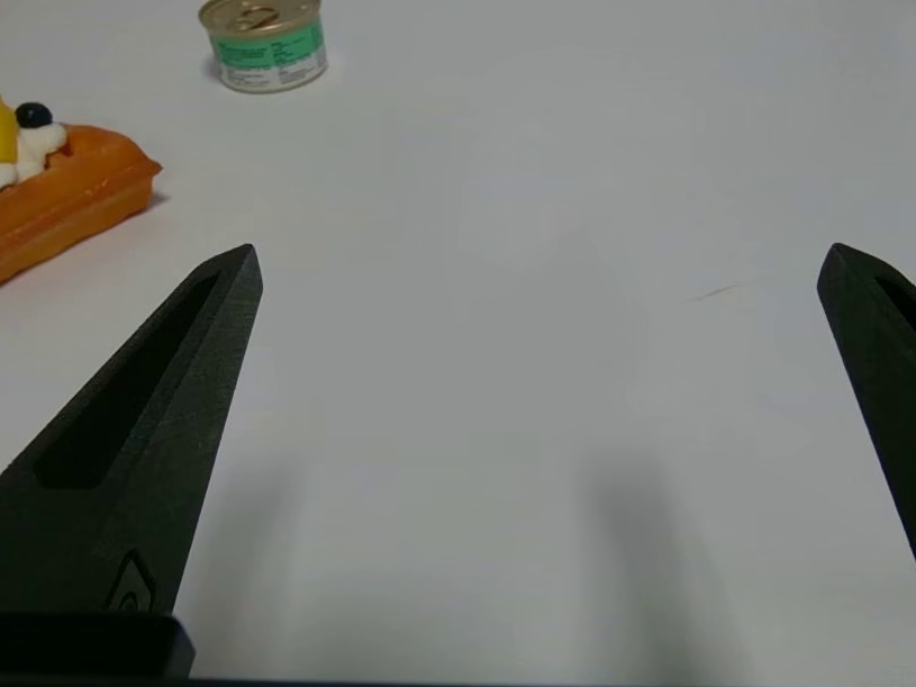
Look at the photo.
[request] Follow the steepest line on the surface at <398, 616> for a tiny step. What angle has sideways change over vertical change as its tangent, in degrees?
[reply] approximately 90°
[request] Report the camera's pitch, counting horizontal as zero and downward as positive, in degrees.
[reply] approximately 47°
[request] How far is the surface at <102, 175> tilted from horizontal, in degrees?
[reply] approximately 54°
